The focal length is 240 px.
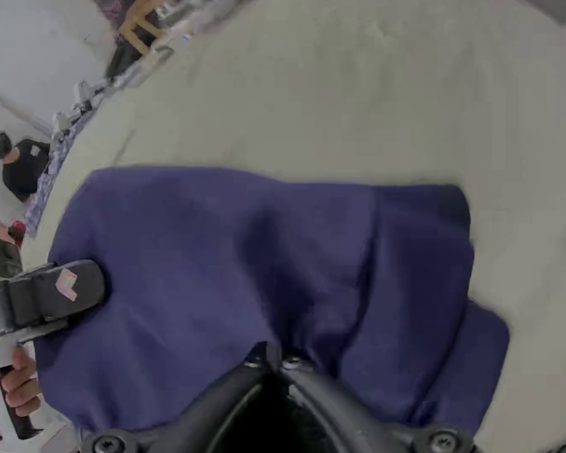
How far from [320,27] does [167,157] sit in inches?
11.20

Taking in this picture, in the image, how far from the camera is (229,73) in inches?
12.02

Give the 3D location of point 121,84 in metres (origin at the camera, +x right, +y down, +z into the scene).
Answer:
(-0.573, -0.524, 0.650)

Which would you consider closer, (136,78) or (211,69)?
(211,69)

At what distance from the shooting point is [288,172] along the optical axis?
18.9 centimetres

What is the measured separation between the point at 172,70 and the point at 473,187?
1.958 feet

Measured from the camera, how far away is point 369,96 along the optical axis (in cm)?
18.7

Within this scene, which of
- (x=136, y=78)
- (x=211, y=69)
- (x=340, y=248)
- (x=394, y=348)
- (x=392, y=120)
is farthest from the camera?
(x=136, y=78)

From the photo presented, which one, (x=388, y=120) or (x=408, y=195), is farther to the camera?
(x=388, y=120)

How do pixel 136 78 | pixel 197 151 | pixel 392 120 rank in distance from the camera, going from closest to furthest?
pixel 392 120 → pixel 197 151 → pixel 136 78

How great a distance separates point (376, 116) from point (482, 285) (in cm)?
14.7

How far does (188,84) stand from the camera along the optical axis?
0.354 metres

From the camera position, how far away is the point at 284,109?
0.727ft

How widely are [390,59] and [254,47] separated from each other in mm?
227

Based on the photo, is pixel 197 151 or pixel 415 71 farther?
pixel 197 151

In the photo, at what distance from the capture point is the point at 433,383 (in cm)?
8.9

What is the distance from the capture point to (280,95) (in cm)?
23.4

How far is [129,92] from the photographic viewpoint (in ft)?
1.863

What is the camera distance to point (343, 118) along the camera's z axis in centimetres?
18.9

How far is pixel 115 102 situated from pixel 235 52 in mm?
565

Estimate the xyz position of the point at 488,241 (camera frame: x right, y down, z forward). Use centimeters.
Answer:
(12.7, 0.8, 11.4)

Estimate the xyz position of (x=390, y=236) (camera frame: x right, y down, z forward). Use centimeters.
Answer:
(6.0, 0.5, 12.6)
